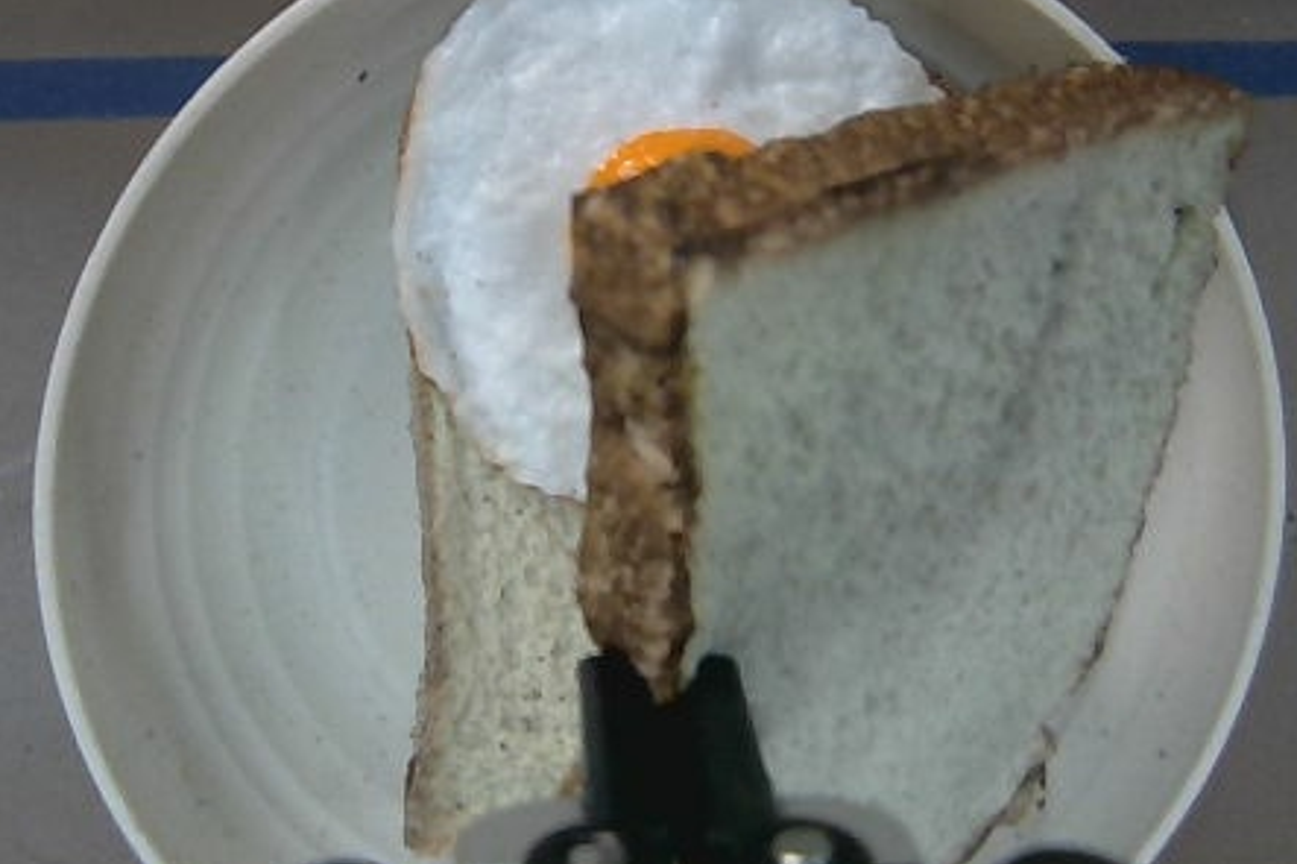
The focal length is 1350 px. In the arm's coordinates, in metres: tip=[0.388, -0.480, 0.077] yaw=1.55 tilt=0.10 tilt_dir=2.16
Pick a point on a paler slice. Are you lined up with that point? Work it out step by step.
Paler slice: at (478, 695)
Where the gripper would land: (602, 601)
Gap right in the image ≈ -0.021 m
Gap up in the image ≈ -0.014 m
Image right, in the arm's axes = (cos(yaw), sin(yaw)) = (cos(1.55), sin(1.55)) = (0.021, 1.000)
Image up, in the arm's axes = (-sin(yaw), cos(yaw)) = (-1.000, 0.021)
Move = gap right * image right + gap up * image up = -0.021 * (0.021, 1.000) + (-0.014) * (-1.000, 0.021) = (0.014, -0.021) m
Target = tip + move = (0.388, -0.480) + (0.014, -0.021) = (0.402, -0.501) m
Length of the move = sqrt(0.014^2 + (-0.021)^2) = 0.025 m
Lined up (within 0.02 m)? 0.025 >= 0.02, so no
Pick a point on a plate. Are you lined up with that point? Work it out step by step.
Plate: at (174, 519)
Where the gripper would land: (602, 601)
Gap right in the image ≈ -0.069 m
Gap up in the image ≈ 0.015 m
Image right, in the arm's axes = (cos(yaw), sin(yaw)) = (cos(1.55), sin(1.55)) = (0.021, 1.000)
Image up, in the arm's axes = (-sin(yaw), cos(yaw)) = (-1.000, 0.021)
Move = gap right * image right + gap up * image up = -0.069 * (0.021, 1.000) + 0.015 * (-1.000, 0.021) = (-0.016, -0.069) m
Target = tip + move = (0.388, -0.480) + (-0.016, -0.069) = (0.372, -0.549) m
Length of the move = sqrt((-0.016)^2 + (-0.069)^2) = 0.071 m
Lined up (within 0.02 m)? 0.071 >= 0.02, so no
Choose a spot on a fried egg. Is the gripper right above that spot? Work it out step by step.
Fried egg: at (610, 103)
Where the gripper would land: (602, 601)
Gap right in the image ≈ 0.000 m
Gap up in the image ≈ 0.080 m
Image right, in the arm's axes = (cos(yaw), sin(yaw)) = (cos(1.55), sin(1.55)) = (0.021, 1.000)
Image up, in the arm's axes = (-sin(yaw), cos(yaw)) = (-1.000, 0.021)
Move = gap right * image right + gap up * image up = 0.000 * (0.021, 1.000) + 0.080 * (-1.000, 0.021) = (-0.080, 0.002) m
Target = tip + move = (0.388, -0.480) + (-0.080, 0.002) = (0.308, -0.478) m
Length of the move = sqrt((-0.080)^2 + 0.002^2) = 0.080 m
Lined up (within 0.02 m)? 0.080 >= 0.02, so no
